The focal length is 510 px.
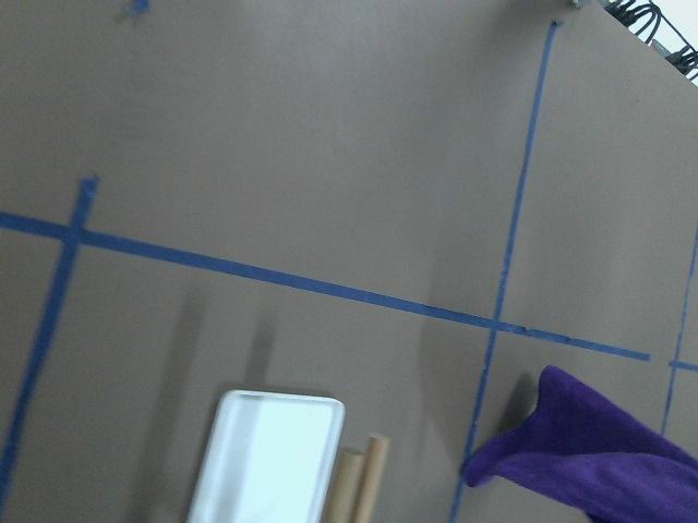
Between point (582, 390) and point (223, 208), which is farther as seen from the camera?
point (582, 390)

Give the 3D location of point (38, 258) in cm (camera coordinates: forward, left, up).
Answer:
(32.0, 19.6, 0.4)

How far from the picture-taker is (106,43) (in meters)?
0.34

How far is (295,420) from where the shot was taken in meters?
0.42

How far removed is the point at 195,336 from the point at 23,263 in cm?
12.0

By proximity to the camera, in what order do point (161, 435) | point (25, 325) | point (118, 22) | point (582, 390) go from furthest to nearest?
point (582, 390) > point (161, 435) > point (118, 22) > point (25, 325)

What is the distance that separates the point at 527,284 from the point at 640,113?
30.9 cm

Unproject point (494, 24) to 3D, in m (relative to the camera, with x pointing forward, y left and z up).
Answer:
(0.523, -0.150, 0.248)

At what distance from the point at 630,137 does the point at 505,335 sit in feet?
1.09

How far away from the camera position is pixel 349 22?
43.1 cm

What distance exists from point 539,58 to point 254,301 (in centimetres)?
41.6

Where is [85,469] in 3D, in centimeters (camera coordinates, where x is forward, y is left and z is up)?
(33.9, 17.7, -13.7)

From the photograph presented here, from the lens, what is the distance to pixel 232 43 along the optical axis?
0.38m

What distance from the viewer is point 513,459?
509mm

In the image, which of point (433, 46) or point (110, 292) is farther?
point (433, 46)

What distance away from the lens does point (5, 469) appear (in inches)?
12.39

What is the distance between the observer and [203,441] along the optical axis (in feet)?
1.25

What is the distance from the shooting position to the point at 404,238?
0.47m

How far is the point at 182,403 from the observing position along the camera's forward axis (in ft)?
1.22

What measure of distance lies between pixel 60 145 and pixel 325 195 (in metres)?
0.20

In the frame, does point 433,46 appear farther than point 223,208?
Yes

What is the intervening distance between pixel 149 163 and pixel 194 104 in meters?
0.06

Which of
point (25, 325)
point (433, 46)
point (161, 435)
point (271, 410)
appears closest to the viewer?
point (25, 325)
